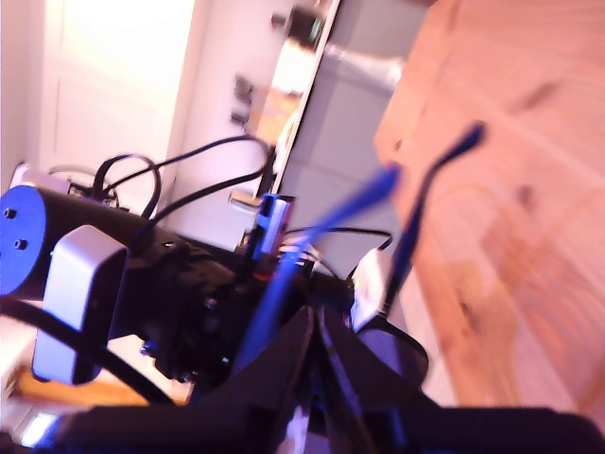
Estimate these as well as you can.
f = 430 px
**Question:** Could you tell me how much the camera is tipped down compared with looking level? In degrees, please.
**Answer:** 6

